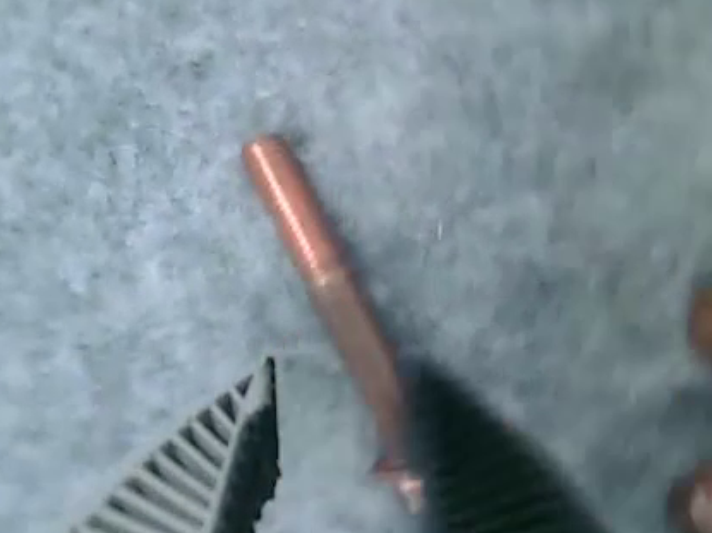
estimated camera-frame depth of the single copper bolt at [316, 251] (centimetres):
13.4
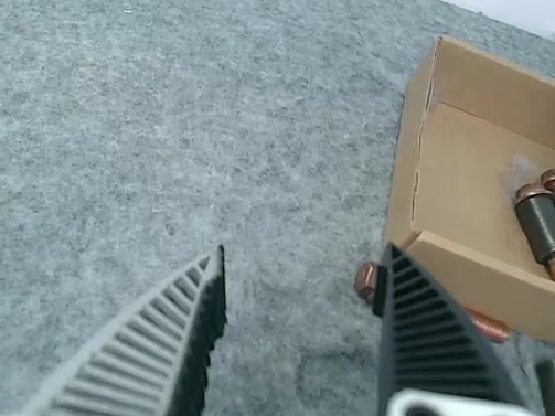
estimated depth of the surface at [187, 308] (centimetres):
10.4
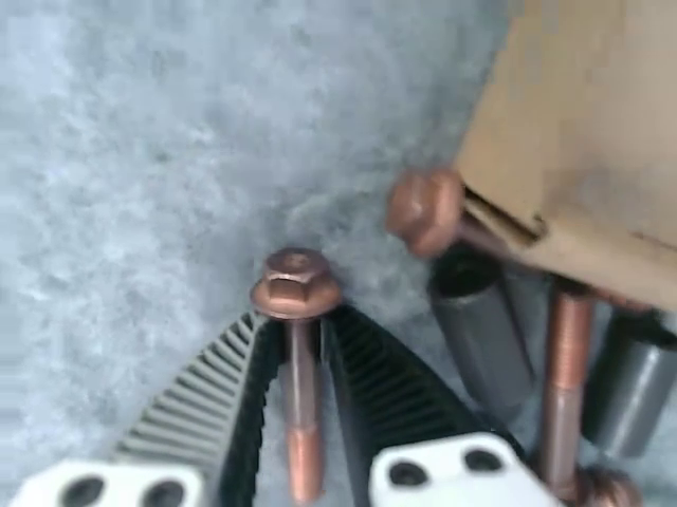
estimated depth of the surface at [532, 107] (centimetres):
9.0
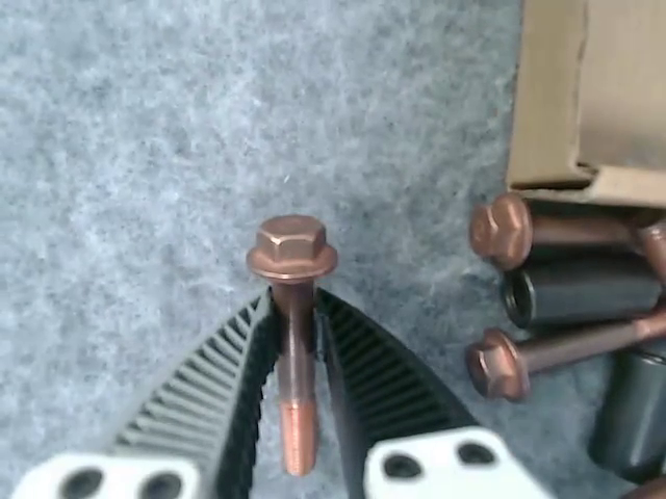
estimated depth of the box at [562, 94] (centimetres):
11.2
